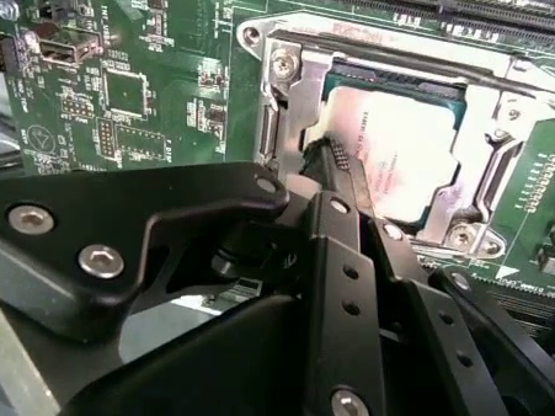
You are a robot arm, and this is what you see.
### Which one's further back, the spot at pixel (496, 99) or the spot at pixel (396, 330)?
spot at pixel (496, 99)

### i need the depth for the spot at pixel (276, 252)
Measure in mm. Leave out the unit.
116

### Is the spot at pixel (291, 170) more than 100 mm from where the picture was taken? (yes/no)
yes

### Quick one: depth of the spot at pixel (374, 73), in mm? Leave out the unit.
145

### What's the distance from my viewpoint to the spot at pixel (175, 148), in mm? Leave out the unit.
186

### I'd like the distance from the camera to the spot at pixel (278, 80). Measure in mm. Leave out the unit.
153

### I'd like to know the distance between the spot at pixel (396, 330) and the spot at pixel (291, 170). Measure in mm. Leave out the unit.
82

